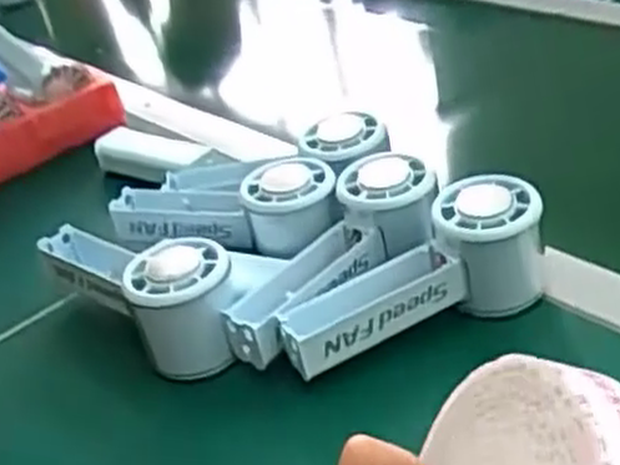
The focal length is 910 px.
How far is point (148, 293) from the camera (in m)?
0.500
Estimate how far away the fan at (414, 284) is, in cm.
47.8
